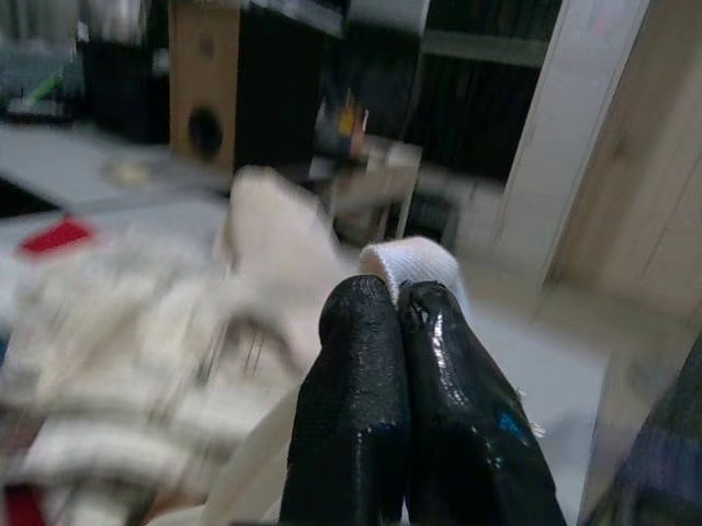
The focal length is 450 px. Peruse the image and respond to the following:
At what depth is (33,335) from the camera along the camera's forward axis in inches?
10.37

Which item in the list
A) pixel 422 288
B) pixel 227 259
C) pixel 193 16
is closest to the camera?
pixel 422 288

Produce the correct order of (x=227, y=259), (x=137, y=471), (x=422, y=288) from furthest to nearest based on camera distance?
(x=227, y=259) → (x=137, y=471) → (x=422, y=288)

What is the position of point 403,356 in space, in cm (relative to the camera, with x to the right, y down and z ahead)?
(0.8, 1.5, 7.0)

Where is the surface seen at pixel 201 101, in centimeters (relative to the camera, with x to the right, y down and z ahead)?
(-32.0, -33.8, 91.0)

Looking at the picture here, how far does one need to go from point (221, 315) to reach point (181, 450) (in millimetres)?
102

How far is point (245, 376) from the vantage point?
10.97 inches

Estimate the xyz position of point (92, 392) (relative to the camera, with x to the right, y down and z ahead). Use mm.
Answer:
(-143, 71, 239)

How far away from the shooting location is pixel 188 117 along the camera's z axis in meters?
0.942

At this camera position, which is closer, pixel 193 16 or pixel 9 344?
pixel 9 344

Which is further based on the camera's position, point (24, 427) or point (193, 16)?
point (193, 16)

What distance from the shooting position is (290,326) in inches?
13.12

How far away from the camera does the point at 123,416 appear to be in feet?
0.756

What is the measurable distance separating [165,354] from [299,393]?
244 millimetres

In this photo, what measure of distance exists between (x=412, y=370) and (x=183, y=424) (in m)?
0.207

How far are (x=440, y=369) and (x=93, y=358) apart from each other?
0.271 m

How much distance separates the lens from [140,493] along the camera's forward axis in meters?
0.218

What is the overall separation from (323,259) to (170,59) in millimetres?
750

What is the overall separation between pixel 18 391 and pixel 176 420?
0.287 feet

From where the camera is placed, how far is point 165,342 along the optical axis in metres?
0.289

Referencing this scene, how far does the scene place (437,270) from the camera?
11.2cm

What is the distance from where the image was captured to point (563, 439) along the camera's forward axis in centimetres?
36.9

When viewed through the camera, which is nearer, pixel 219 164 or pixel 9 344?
pixel 9 344
